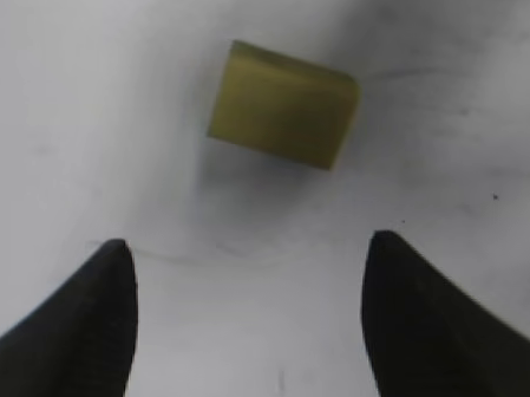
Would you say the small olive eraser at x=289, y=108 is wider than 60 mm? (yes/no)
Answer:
No.
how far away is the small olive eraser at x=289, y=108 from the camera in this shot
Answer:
13.0 cm.
